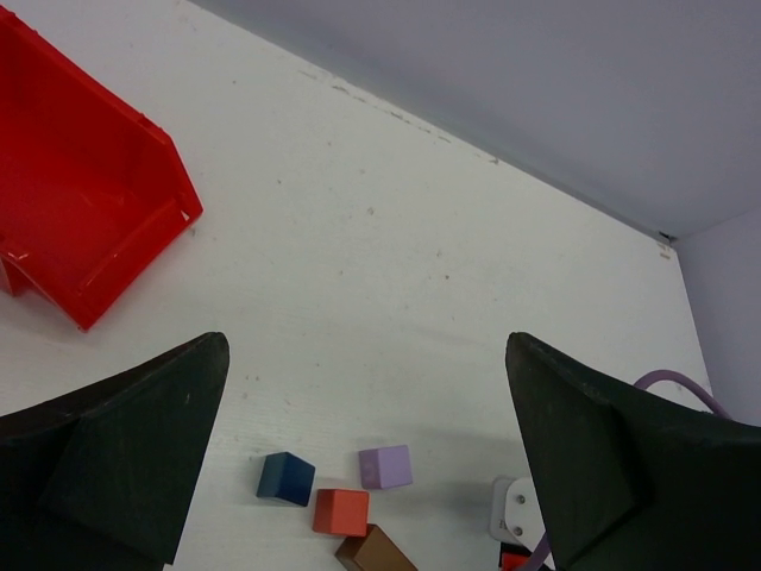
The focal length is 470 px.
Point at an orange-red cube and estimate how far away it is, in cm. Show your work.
Location: (341, 510)
Edge pixels: (315, 510), (367, 514)
Size in pixels = sqrt((367 - 315)**2 + (514 - 510)**2) = 52 px
Real size ~ 3.8 cm
Distance = focal length * real size / size in pixels = 470 * 3.8 / 52 = 34.3 cm
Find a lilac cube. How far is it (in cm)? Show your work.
Location: (384, 466)
Edge pixels: (361, 471), (410, 464)
Size in pixels = sqrt((410 - 361)**2 + (471 - 464)**2) = 49 px
Real size ~ 4.0 cm
Distance = focal length * real size / size in pixels = 470 * 4.0 / 49 = 38.4 cm
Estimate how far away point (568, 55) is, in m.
0.525
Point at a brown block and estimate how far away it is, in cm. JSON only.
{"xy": [373, 552], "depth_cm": 32.9}
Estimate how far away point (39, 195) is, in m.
0.314
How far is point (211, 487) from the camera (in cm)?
31.3
